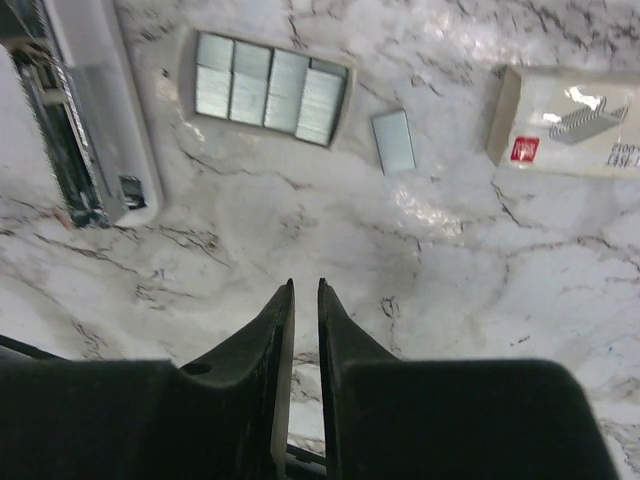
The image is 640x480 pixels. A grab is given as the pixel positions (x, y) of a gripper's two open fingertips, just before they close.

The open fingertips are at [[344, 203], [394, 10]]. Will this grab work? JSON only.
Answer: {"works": false, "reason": "misses"}

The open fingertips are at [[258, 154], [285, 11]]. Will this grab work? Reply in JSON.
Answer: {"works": true}

